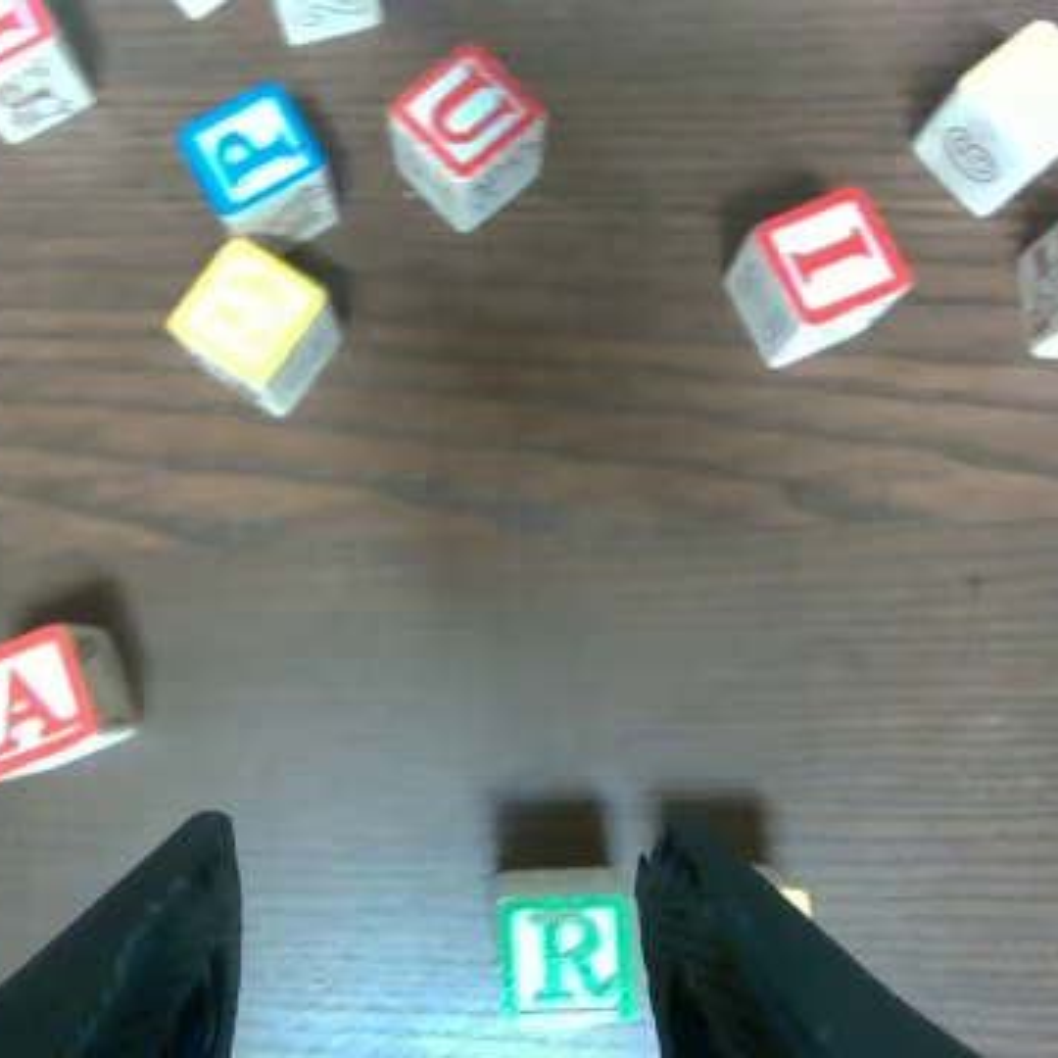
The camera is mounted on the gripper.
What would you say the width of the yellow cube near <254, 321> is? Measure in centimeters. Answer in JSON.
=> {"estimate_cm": 3.9}
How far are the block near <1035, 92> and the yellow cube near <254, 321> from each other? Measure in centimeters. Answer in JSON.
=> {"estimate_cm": 20.4}
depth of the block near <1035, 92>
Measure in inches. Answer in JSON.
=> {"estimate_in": 9.3}
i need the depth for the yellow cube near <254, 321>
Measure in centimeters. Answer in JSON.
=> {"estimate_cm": 24.0}
